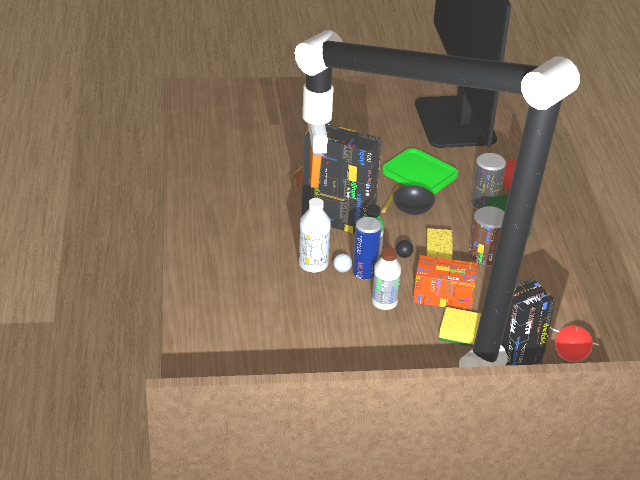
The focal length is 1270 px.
**Question:** The box @ x=344, y=176 — depth?
[A] 1.27 meters
[B] 5.83 meters
[C] 2.72 meters
**Answer:** C

**Question:** From this vantage point, how far off is the ball @ x=342, y=263?
[A] 0.46 meters
[B] 1.49 meters
[C] 0.83 meters
[D] 2.67 meters
**Answer:** D

**Question:** Which one is more in the foreground, point x=345, y=122 or the bottle @ x=386, y=280?
[A] point x=345, y=122
[B] the bottle @ x=386, y=280
**Answer:** B

